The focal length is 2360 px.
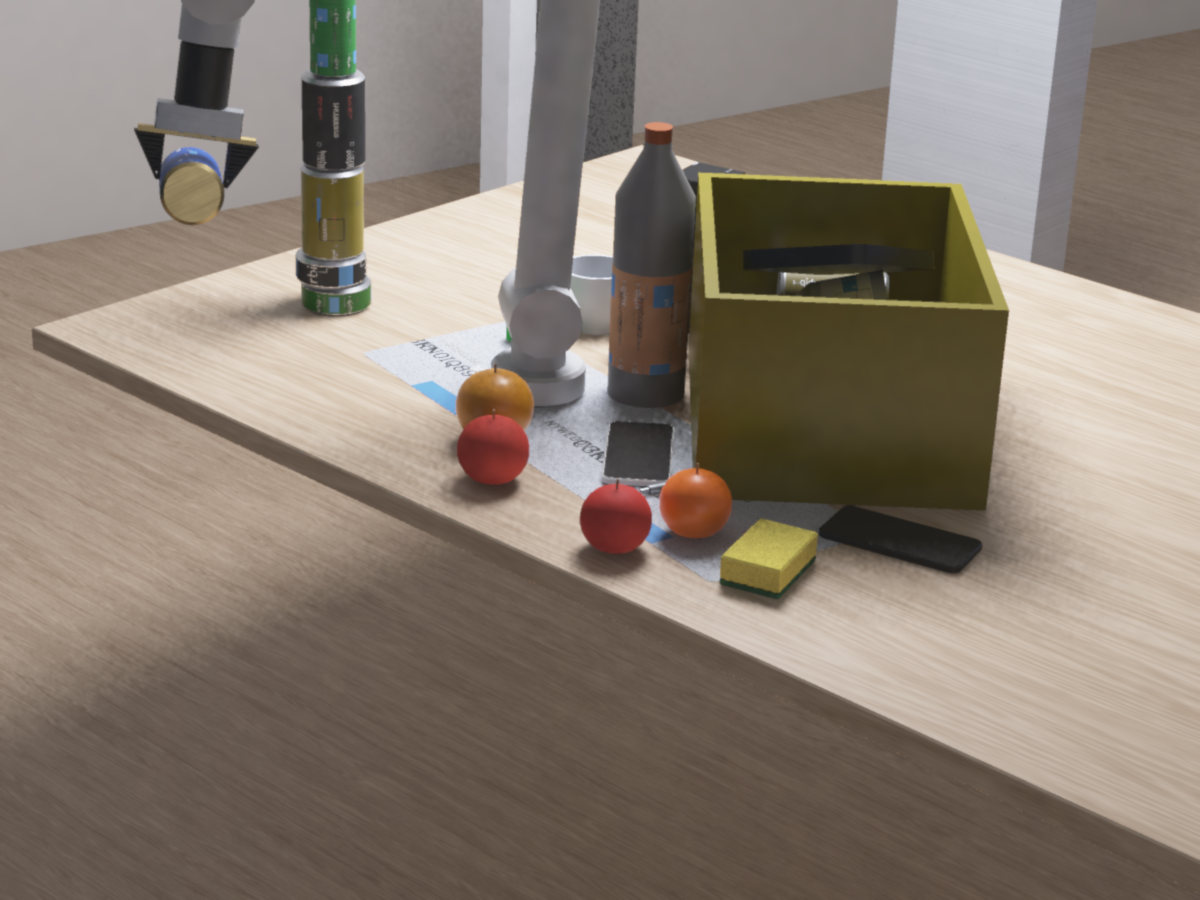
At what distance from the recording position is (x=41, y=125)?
469.2 centimetres

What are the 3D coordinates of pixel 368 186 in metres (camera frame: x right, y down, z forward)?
(-0.509, -0.579, 5.194)

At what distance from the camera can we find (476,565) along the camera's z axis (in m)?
3.57

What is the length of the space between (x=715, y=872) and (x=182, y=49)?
1.17m

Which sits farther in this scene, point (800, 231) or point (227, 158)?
point (800, 231)

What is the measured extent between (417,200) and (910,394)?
288.0 centimetres

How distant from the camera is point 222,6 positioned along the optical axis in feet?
7.92

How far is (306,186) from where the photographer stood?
9.148 feet

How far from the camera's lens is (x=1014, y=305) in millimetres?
2968

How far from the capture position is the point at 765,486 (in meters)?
2.42

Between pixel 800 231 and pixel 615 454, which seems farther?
pixel 800 231

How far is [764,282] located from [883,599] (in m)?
0.60

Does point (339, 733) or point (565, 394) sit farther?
point (339, 733)

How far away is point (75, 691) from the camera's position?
125.81 inches

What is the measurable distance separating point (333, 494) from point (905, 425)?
1.58m

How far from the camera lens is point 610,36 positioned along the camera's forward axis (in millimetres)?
4072

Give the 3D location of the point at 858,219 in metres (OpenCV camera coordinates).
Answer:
(0.295, -0.263, 2.701)
